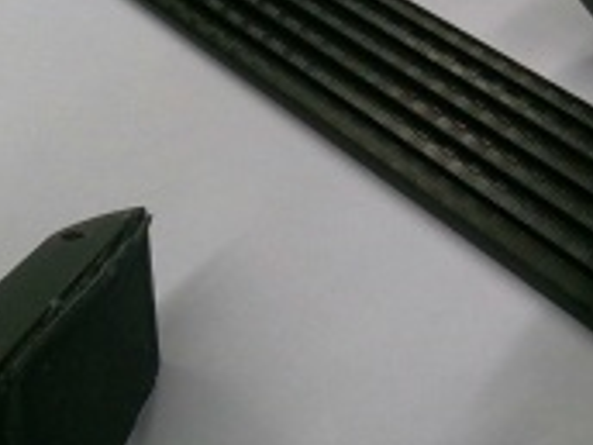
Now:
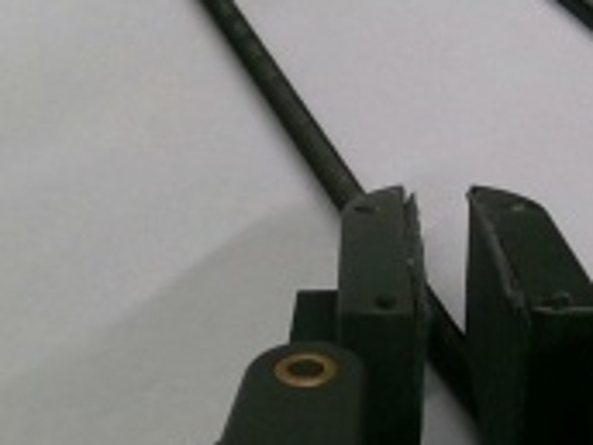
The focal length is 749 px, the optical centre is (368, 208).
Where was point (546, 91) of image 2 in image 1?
[301, 208]
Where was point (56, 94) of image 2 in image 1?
out of view
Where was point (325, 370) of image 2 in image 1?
on the gripper
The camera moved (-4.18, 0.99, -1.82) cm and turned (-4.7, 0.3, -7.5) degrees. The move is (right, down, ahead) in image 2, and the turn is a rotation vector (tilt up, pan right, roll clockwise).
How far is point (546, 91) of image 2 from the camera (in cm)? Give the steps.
Match in image 1: (301, 208)
Lens distortion: small
Corrected for the turn = (301, 208) rotated by (4.7, -0.3, 7.5) degrees = (301, 138)
Parallax in x = 301 - 546 = -245 px
Pixels from centre = 301 - 368 = -67 px
Depth = (focal length * move right - pixels from centre * move ahead) / parallax = (749 * (-4.18) - (-67) * (-1.82)) / (-245) = (-3130.82 - 121.94) / (-245) = -3252.76 / (-245) = 13.3 cm
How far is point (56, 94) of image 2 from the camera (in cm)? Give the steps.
Match in image 1: out of view, so can't triangulate
Estimated depth ≈ 12.0 cm
